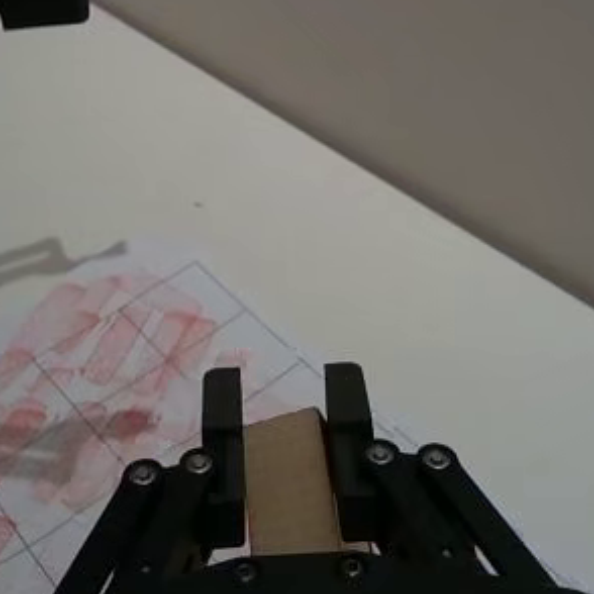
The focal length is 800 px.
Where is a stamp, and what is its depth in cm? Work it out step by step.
Position in the image: (293, 485)
Edge pixels: (248, 493), (327, 479)
Apparent size = √((327 − 248)² + (493 − 479)²) = 80 px
Physical size ≈ 1.5 cm
Depth = focal length × physical size / apparent size = 800 × 1.5 / 80 = 15.0 cm
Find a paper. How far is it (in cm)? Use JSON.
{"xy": [23, 397], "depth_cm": 29.2}
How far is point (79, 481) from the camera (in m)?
0.27
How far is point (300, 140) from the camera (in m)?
0.43
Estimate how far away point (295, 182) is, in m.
0.40
